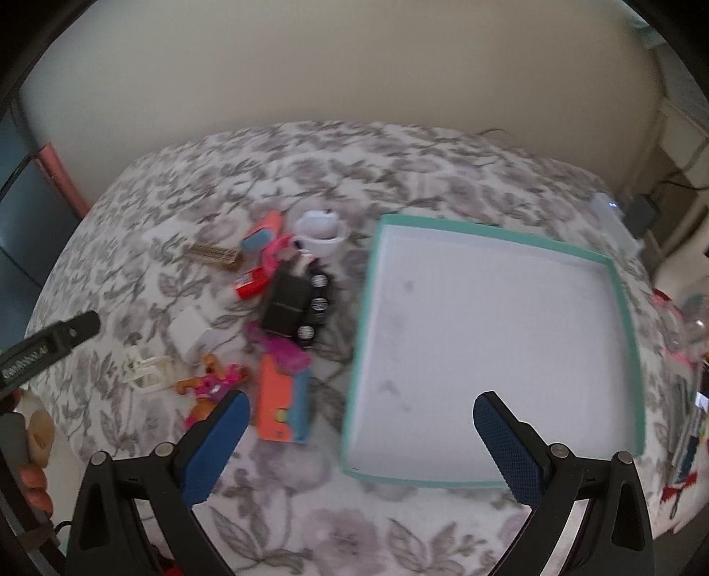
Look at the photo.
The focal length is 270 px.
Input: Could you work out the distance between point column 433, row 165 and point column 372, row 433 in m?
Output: Approx. 0.354m.
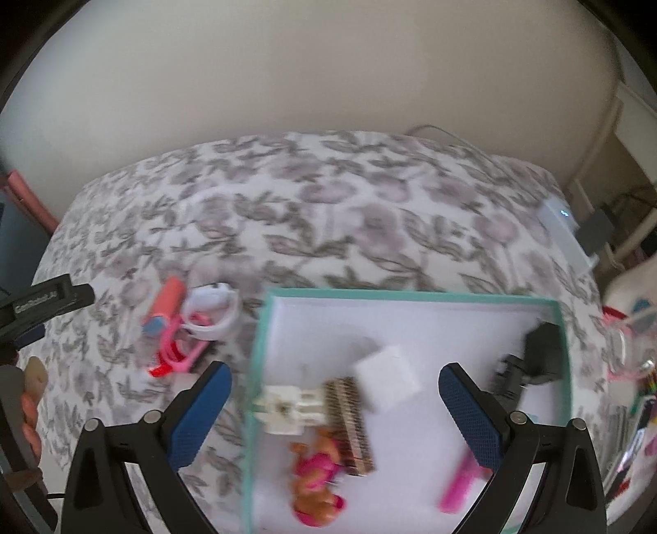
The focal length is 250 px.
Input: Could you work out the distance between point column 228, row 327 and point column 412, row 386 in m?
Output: Approx. 0.166m.
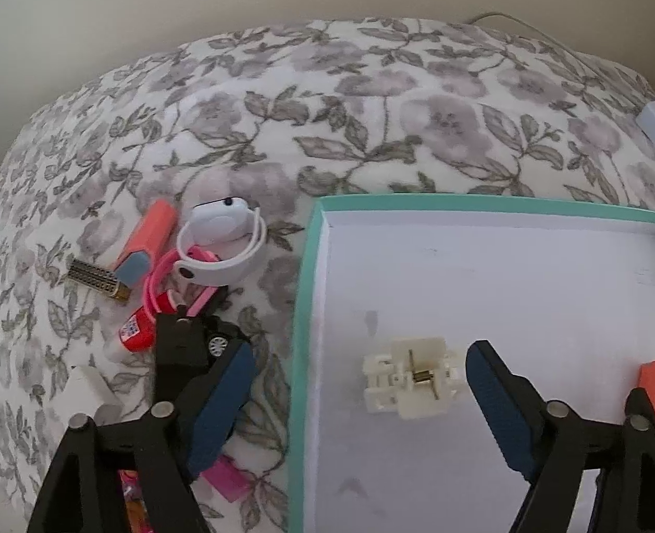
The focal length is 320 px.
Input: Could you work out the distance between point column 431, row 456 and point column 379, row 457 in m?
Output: Approx. 0.028m.
